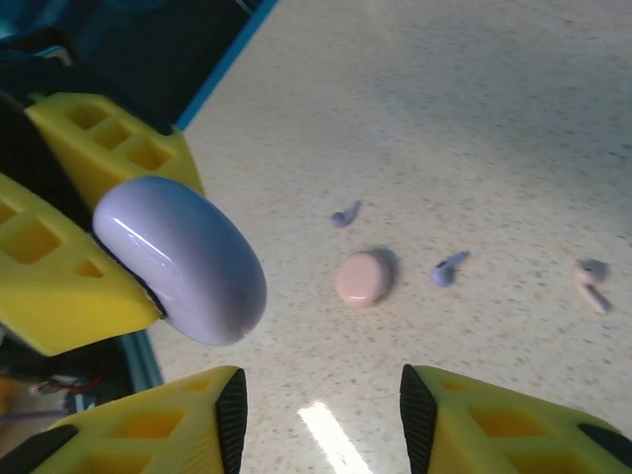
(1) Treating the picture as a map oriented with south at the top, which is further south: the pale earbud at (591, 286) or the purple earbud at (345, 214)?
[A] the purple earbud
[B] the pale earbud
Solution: [A] the purple earbud
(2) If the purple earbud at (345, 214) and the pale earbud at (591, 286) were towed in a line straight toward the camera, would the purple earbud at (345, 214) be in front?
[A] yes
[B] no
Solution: [B] no
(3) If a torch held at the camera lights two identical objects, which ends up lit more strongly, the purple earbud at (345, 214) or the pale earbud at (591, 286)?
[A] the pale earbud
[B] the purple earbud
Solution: [A] the pale earbud
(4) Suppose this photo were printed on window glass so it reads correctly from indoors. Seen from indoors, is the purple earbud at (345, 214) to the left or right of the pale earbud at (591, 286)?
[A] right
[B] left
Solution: [B] left
